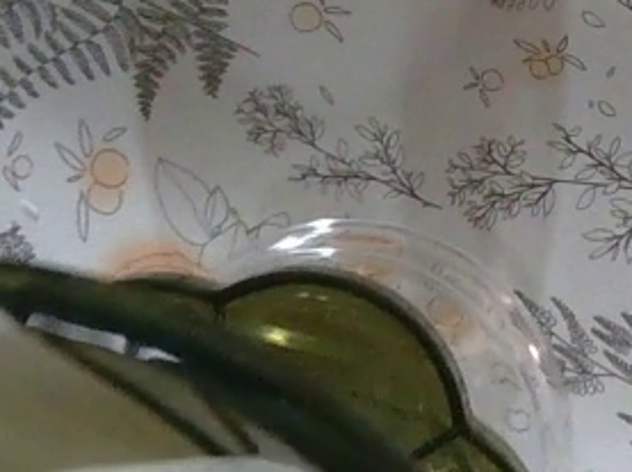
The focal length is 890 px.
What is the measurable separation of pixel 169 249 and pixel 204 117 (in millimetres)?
37

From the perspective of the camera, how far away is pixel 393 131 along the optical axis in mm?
235

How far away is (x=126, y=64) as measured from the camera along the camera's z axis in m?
0.25

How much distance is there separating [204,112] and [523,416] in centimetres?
11.7

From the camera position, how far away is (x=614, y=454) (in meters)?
0.23

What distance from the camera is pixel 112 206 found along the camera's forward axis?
253 mm

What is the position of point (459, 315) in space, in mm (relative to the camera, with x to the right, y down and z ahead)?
(38, 21, 233)

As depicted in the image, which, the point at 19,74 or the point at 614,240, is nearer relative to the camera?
the point at 614,240

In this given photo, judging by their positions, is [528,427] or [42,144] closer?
[528,427]

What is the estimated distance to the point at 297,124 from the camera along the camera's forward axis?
24.1cm

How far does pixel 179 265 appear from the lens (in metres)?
0.25

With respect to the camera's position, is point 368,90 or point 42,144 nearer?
point 368,90

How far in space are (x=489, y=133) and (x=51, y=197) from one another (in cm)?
12.0

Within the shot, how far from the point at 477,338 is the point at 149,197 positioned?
9.6cm

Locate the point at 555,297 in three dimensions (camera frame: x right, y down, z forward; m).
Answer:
(0.062, 0.016, 0.227)

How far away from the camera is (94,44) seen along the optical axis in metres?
0.25

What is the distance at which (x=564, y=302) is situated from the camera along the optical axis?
226 mm

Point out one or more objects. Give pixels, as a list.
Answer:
- olive-green glass dripper (341, 340)
